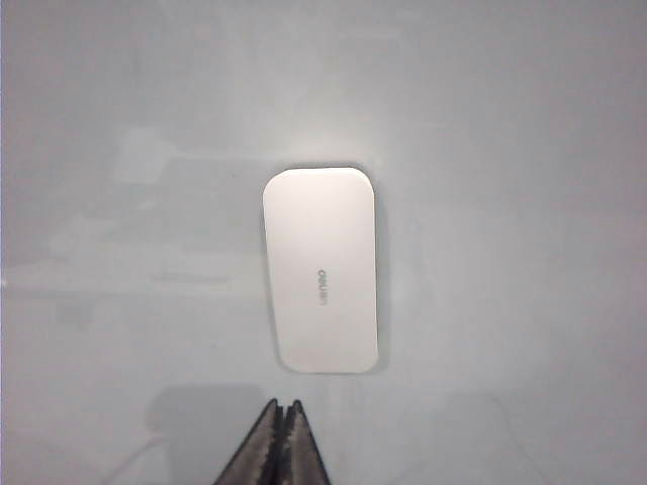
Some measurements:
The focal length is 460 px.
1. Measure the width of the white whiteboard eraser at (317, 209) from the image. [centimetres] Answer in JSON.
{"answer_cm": 6.1}
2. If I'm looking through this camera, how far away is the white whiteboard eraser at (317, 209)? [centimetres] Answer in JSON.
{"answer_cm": 24.9}
